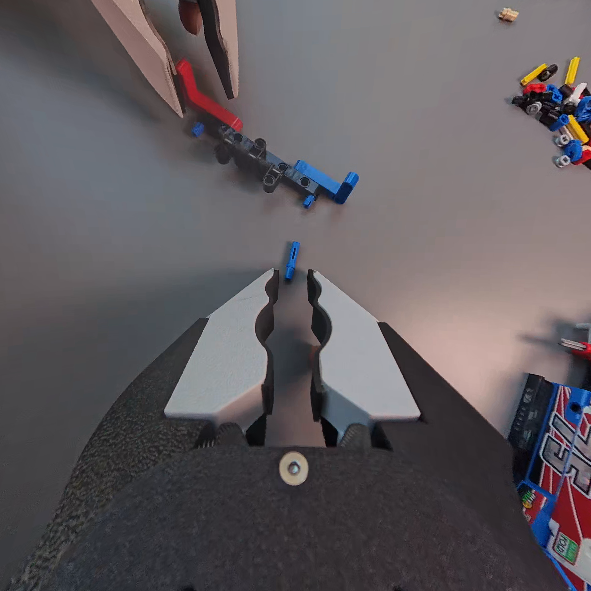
**Question:** Need depth of the spot at pixel 471,26 from the camera.
1) 10.6 cm 2) 18.7 cm
**Answer:** 2

**Question:** depth of the spot at pixel 98,85
1) 49.8 cm 2) 15.3 cm 3) 27.6 cm
**Answer:** 2

**Question:** How far from the camera would you say the spot at pixel 135,66 is?
1) 15.7 cm 2) 7.6 cm 3) 32.3 cm 4) 3.7 cm
**Answer:** 1

**Question:** How far from the camera would you say the spot at pixel 394,97 is?
1) 7.0 cm 2) 11.1 cm 3) 17.5 cm
**Answer:** 3

**Question:** Of the spot at pixel 48,30 and the spot at pixel 18,464, which sits deeper in the scene?
1) the spot at pixel 48,30 2) the spot at pixel 18,464
**Answer:** 1

**Question:** Need depth of the spot at pixel 187,300 from the camera.
1) 69.5 cm 2) 14.8 cm 3) 32.1 cm 4) 6.9 cm
**Answer:** 2

**Question:** Estimate how far the spot at pixel 98,85 lies from the spot at pixel 471,26 in the physical scene.
1) 14.8 cm 2) 26.7 cm
**Answer:** 2

